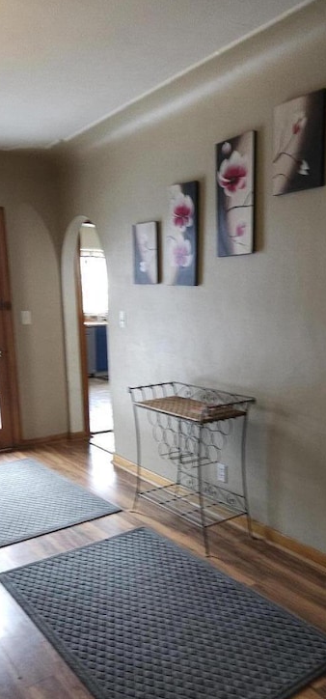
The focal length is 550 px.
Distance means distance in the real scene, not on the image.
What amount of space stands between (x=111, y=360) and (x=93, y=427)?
56.2 inches

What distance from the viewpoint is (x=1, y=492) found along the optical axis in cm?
388

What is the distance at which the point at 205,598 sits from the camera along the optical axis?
241cm

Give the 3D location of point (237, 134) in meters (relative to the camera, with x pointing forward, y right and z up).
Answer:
(3.02, 0.41, 1.11)

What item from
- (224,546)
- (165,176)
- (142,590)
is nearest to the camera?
(142,590)

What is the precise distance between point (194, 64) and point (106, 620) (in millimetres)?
2726

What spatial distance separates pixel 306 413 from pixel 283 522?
2.15ft

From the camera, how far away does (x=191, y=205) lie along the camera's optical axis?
3.38 m

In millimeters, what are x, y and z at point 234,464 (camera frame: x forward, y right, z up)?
(3212, 436, -705)

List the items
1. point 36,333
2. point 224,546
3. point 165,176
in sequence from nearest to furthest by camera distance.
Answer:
1. point 224,546
2. point 165,176
3. point 36,333

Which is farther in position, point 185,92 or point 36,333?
point 36,333

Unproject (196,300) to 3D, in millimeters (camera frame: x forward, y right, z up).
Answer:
(3454, 215, 284)

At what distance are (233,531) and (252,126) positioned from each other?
2.23 m

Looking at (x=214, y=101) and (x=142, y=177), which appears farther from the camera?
(x=142, y=177)

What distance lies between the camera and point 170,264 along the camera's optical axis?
3647 mm

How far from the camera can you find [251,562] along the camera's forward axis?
2.75 metres

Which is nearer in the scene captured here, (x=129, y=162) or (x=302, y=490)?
(x=302, y=490)

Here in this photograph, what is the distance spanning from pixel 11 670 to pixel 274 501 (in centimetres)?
157

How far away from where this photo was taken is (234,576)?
103 inches

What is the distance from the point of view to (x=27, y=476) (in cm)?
423

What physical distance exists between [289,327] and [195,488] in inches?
55.4

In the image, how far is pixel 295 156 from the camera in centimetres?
264

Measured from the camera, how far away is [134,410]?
3844 millimetres
